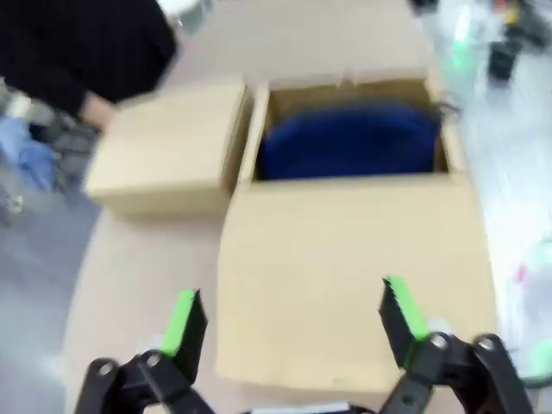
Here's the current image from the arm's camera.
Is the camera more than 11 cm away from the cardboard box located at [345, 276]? Yes
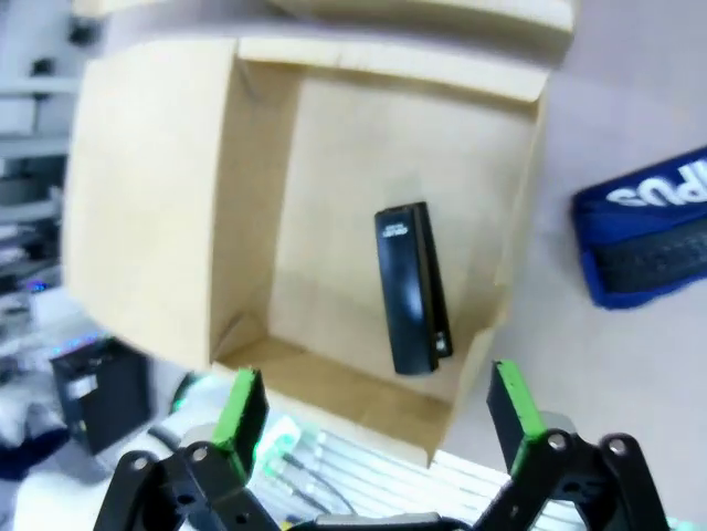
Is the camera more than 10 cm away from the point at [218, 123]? Yes
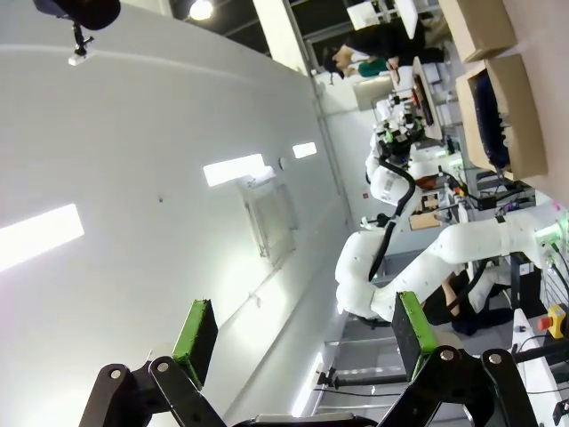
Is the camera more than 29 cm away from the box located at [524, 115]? Yes
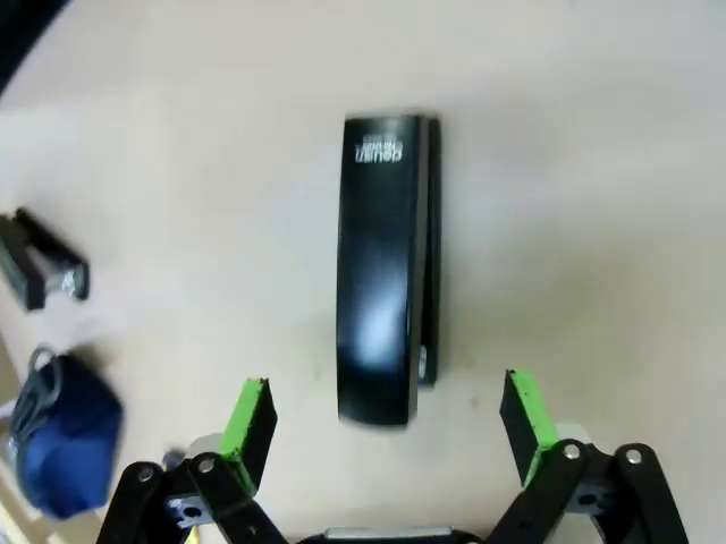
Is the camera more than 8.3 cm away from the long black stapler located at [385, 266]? Yes
